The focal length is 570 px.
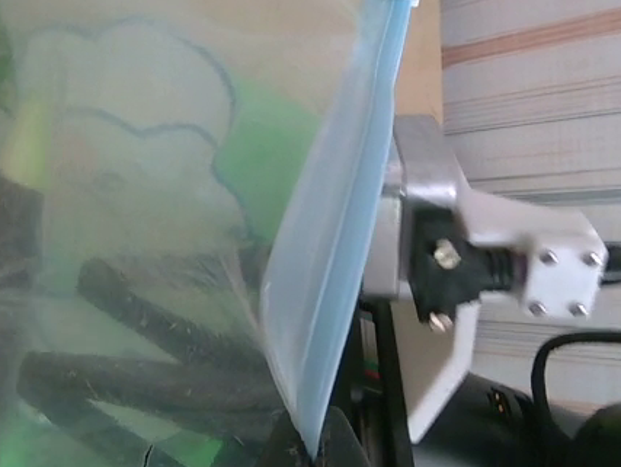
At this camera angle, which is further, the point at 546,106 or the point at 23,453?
the point at 546,106

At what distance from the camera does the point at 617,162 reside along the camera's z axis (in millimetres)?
743

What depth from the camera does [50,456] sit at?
0.702 feet

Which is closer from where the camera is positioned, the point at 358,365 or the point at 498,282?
the point at 498,282

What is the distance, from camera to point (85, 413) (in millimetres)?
217

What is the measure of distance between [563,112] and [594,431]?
27.75 inches

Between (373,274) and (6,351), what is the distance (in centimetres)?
15.8

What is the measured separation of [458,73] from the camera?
2.832ft

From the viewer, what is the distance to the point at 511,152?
0.823 meters

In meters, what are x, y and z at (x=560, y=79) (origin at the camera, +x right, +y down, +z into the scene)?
(0.344, -0.212, 0.781)

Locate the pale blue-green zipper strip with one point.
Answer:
(343, 213)

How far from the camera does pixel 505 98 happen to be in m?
0.825

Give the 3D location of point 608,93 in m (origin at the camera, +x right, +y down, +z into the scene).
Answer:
(0.392, -0.183, 0.747)

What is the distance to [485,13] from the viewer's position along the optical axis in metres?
0.839

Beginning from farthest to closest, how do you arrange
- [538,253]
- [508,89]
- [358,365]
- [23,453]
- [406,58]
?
[508,89] → [406,58] → [23,453] → [358,365] → [538,253]

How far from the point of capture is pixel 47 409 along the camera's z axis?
8.55 inches

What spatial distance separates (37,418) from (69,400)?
0.014 m

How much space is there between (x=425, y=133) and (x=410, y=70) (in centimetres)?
60.3
